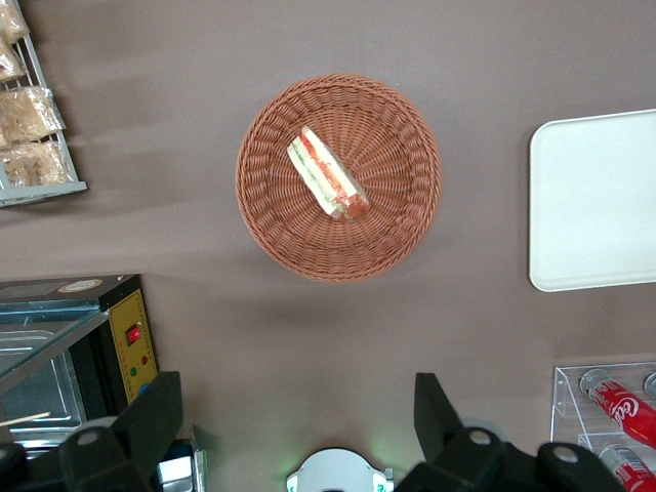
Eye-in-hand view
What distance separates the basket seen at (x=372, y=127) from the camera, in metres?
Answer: From where the picture was taken, the basket seen at (x=372, y=127) is about 0.587 m away.
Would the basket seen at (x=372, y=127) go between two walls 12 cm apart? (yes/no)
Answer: no
